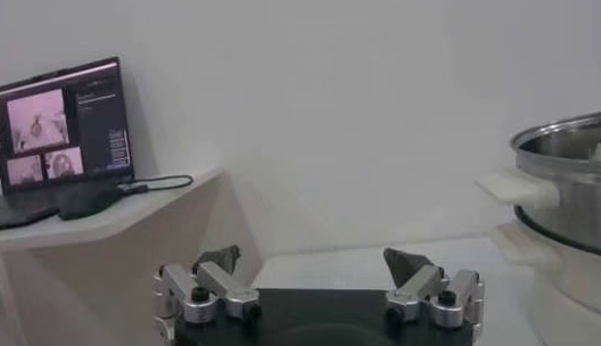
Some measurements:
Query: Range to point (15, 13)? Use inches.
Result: 33.0 inches
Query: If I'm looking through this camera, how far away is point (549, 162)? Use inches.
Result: 12.6 inches
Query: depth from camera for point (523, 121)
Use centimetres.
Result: 65.6 centimetres
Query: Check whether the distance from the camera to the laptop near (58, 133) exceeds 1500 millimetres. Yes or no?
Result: no
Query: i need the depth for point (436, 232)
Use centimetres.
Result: 72.3 centimetres
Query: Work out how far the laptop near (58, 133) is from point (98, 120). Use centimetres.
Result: 11.2 centimetres
